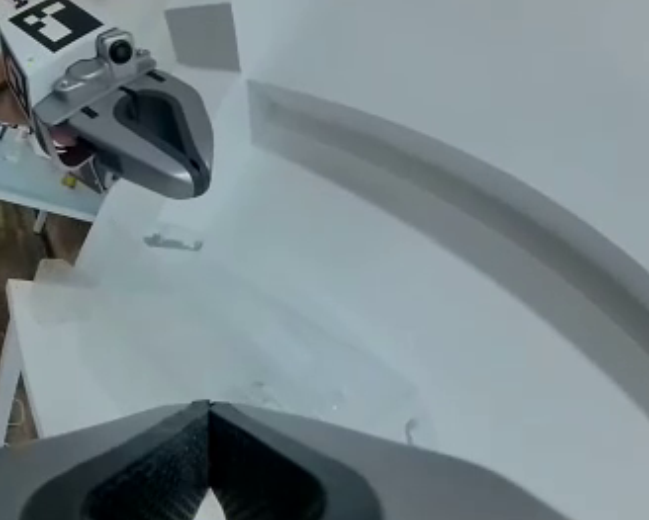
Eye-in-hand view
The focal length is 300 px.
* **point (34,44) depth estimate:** 109 mm
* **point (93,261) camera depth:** 926 mm
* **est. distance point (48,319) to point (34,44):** 538 mm
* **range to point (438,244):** 722 mm
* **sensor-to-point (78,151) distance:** 169 mm
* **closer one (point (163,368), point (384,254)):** point (163,368)
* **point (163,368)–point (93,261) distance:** 704 mm
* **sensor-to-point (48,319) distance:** 408 mm
